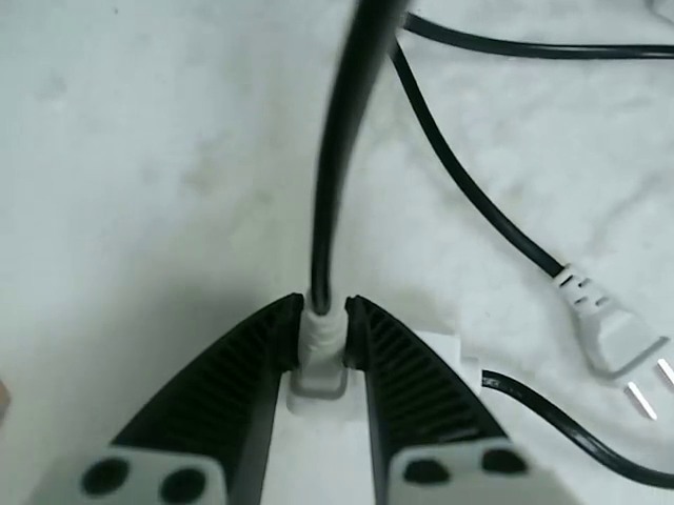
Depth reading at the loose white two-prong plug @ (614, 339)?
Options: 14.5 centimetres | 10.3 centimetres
14.5 centimetres
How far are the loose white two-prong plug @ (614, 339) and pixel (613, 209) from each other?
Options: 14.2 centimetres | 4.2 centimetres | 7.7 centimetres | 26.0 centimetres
4.2 centimetres
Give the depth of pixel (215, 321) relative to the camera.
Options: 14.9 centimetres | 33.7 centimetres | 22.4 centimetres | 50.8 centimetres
14.9 centimetres
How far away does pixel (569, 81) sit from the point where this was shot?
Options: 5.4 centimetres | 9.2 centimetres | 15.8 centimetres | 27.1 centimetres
15.8 centimetres
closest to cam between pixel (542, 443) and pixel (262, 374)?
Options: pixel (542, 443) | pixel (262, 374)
pixel (262, 374)
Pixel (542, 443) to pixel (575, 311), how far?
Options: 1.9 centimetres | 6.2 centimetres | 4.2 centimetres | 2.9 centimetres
4.2 centimetres
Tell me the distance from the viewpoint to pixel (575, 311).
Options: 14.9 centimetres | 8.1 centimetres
14.9 centimetres
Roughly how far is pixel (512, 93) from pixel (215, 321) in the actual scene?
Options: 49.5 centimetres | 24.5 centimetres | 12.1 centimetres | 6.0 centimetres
12.1 centimetres
